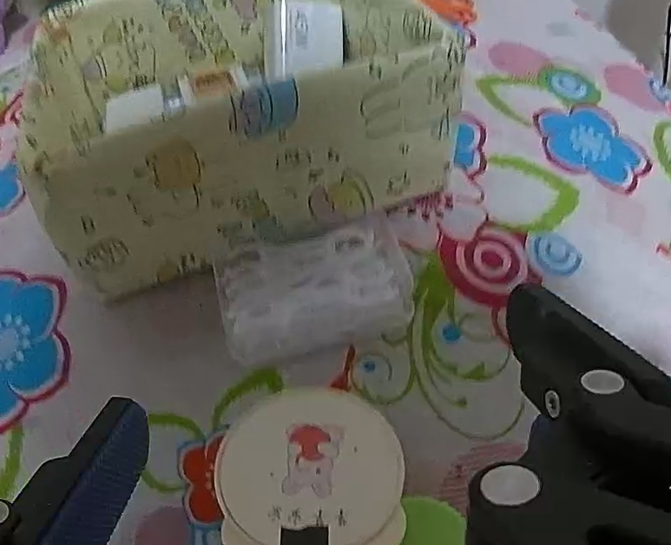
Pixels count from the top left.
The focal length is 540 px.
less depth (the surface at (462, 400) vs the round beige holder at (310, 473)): round beige holder at (310, 473)
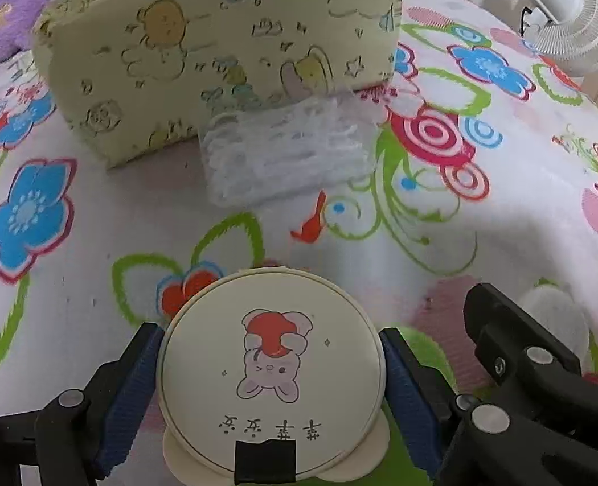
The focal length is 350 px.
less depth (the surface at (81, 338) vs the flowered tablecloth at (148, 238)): surface at (81, 338)
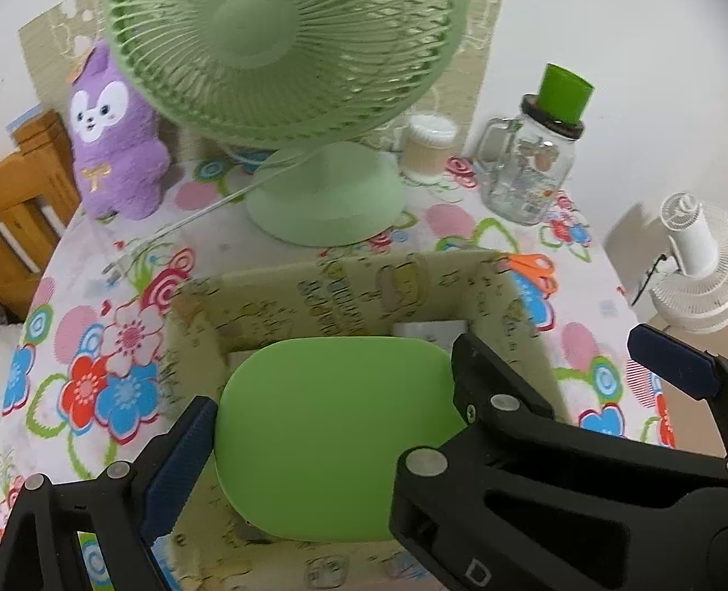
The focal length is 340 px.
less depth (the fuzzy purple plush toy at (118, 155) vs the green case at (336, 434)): green case
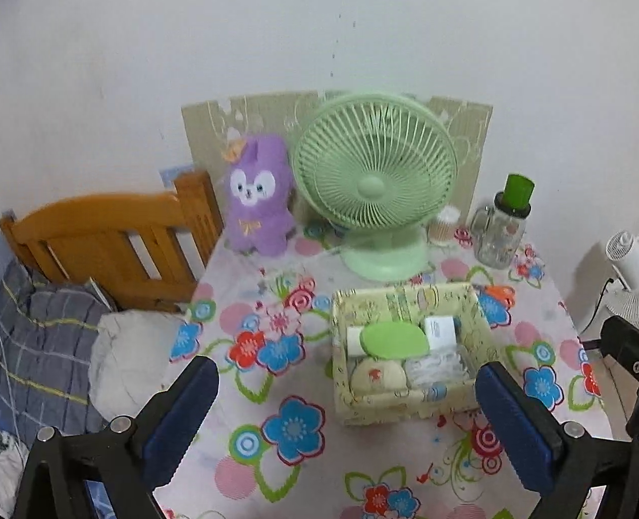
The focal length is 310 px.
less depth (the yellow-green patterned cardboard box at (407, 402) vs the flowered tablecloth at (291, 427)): yellow-green patterned cardboard box
